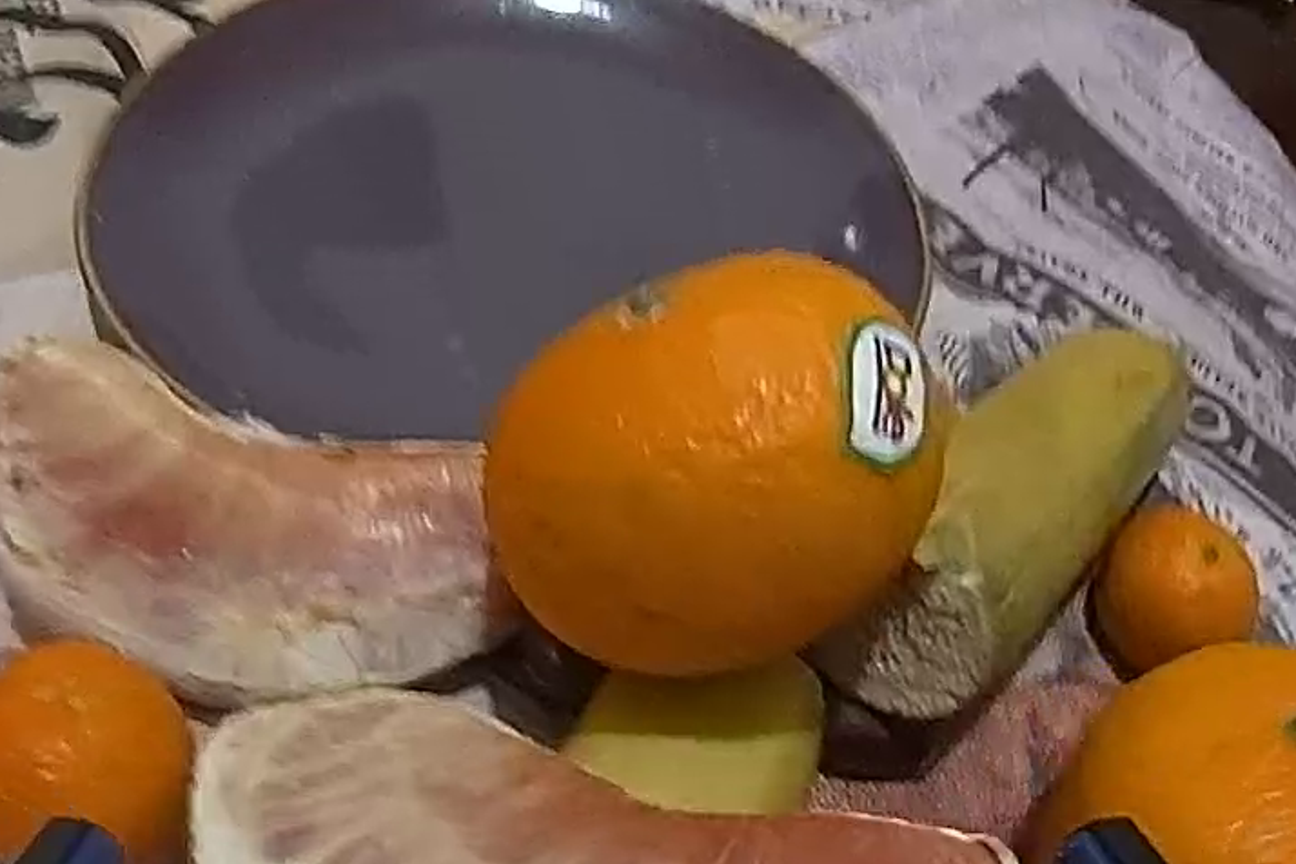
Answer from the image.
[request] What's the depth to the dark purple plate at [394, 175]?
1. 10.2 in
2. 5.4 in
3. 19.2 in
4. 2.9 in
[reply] 1
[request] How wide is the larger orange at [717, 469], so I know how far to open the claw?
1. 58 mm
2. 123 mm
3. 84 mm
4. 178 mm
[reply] 1
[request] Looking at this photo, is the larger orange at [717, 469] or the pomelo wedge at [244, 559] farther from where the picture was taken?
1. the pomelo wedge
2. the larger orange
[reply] 1
